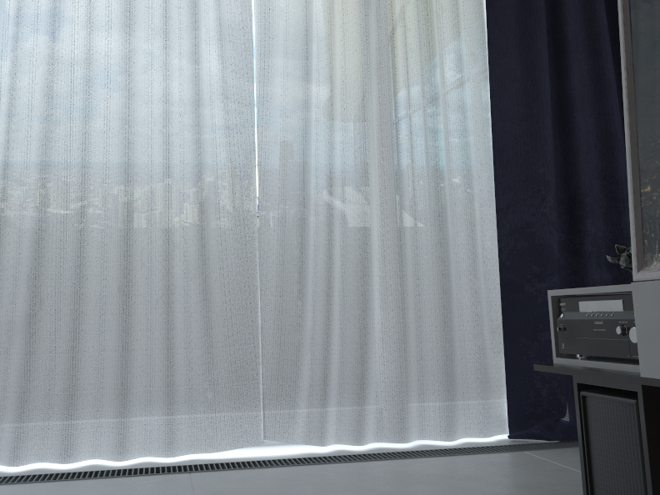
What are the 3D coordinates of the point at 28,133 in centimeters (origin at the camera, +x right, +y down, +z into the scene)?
(-104, -39, 247)

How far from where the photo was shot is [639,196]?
1538 mm

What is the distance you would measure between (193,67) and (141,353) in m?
1.00

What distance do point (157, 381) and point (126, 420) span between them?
0.16 metres

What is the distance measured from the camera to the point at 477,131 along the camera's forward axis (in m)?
2.85

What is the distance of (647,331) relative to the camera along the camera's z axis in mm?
1497

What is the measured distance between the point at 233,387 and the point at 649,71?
5.34 feet

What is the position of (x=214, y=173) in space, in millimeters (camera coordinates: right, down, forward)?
(-410, -262, 2588)

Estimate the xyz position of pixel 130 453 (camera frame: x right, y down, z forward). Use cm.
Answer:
(-64, 66, 240)

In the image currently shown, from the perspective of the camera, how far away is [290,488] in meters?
2.02

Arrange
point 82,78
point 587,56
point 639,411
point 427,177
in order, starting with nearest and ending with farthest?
point 639,411 < point 82,78 < point 427,177 < point 587,56

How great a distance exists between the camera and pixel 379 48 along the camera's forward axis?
2.78 meters

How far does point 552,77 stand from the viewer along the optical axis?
9.65 feet

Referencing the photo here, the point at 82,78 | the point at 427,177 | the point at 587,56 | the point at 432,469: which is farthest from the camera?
the point at 587,56

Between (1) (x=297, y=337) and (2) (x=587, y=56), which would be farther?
(2) (x=587, y=56)

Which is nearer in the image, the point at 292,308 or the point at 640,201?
the point at 640,201

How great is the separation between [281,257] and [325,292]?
196 mm

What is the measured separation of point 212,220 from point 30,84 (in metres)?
0.79

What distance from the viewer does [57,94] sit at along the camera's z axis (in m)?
2.44

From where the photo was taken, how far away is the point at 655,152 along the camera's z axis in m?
1.49

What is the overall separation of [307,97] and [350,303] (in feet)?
2.46

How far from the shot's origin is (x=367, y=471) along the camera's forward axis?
2.23 metres

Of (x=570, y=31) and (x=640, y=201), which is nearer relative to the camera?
(x=640, y=201)
